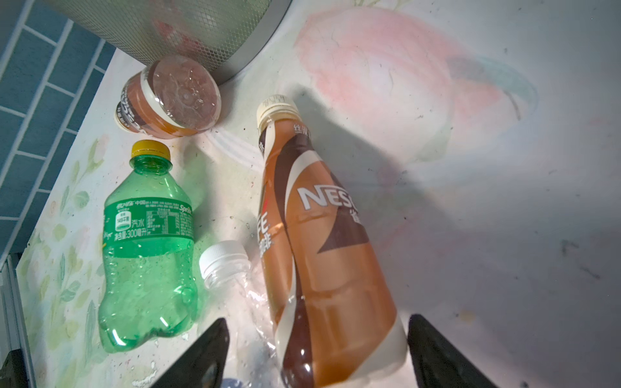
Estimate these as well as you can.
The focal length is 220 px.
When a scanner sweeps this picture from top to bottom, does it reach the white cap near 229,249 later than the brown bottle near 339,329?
no
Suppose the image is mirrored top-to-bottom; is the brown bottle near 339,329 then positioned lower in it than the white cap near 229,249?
no
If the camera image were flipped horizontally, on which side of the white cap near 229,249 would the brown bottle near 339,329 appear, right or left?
left
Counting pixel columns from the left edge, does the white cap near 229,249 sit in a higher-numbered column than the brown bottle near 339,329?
no
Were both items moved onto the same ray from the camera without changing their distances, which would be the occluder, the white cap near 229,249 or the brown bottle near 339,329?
the brown bottle
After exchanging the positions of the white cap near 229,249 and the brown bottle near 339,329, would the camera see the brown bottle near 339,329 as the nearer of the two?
no
